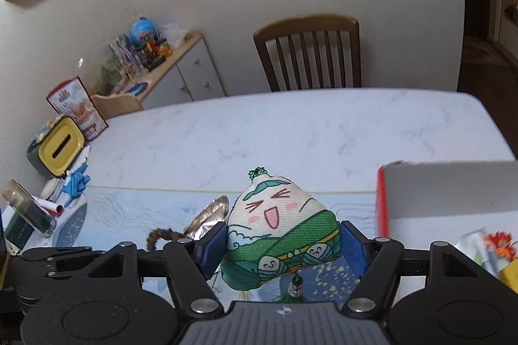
> I need the width of the smiling stuffed charm. [cm] Reply in plain English.
Best guess: 5.4 cm.
> How far away does the smiling stuffed charm sit from the point where this was shot? [cm] Reply in plain English.
Somewhere near 12.5 cm.
> What's the distance to the blue cloth from the camera position? [cm] Reply in plain English.
About 55.1 cm from the camera.
